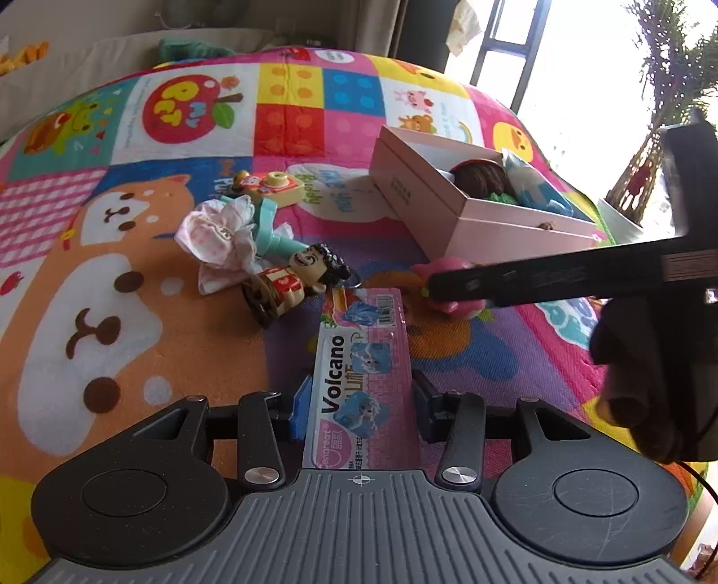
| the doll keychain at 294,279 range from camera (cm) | 18.9 |
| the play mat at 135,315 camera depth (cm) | 17.2 |
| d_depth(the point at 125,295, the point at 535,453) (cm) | 11.7 |
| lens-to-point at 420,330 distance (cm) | 21.9 |
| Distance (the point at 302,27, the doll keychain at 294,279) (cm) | 132.4 |
